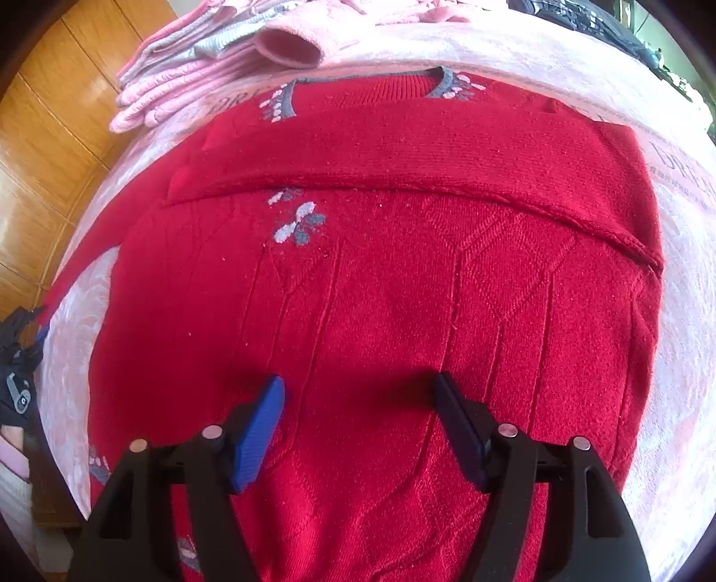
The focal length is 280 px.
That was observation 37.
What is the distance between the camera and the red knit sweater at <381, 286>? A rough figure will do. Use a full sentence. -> In camera coordinates, the red knit sweater at <381, 286> has a depth of 132 millimeters.
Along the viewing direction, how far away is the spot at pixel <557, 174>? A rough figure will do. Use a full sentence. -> Relative to the camera, the spot at pixel <557, 174> sits at a depth of 125 millimeters.
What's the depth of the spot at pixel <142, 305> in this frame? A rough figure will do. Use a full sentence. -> From where the picture was taken, the spot at pixel <142, 305> is about 169 millimeters away.
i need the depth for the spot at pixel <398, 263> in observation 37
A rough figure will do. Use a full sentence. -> From where the picture was taken, the spot at pixel <398, 263> in observation 37 is about 133 millimeters away.
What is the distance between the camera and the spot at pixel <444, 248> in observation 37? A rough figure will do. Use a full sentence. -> The distance between the lens and the spot at pixel <444, 248> in observation 37 is 130 millimeters.
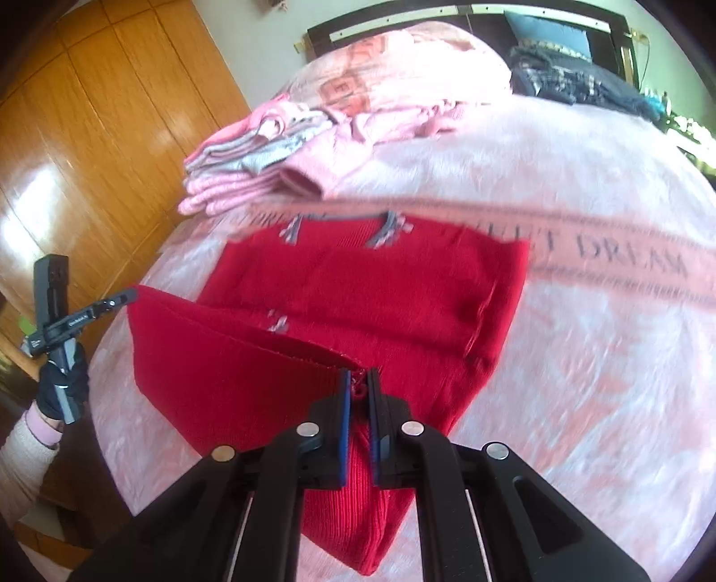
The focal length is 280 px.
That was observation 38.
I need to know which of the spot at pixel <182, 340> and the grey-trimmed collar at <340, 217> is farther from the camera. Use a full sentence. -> Seen from the camera, of the spot at pixel <182, 340> and the grey-trimmed collar at <340, 217> the further one is the grey-trimmed collar at <340, 217>.
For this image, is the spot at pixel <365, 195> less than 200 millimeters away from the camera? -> no
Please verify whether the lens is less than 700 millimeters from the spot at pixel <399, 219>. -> yes
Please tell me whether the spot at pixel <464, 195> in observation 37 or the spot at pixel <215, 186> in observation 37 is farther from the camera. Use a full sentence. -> From the camera's viewpoint, the farther of the spot at pixel <464, 195> in observation 37 and the spot at pixel <215, 186> in observation 37 is the spot at pixel <215, 186> in observation 37.
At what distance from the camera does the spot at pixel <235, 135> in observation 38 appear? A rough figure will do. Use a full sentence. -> The range from the camera to the spot at pixel <235, 135> in observation 38 is 530 millimeters.
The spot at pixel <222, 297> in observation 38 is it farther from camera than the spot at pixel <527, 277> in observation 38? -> yes
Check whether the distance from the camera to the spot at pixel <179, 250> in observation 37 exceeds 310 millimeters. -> no
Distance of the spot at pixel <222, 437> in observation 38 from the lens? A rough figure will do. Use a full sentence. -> The estimated depth of the spot at pixel <222, 437> in observation 38 from the camera is 148 millimeters.
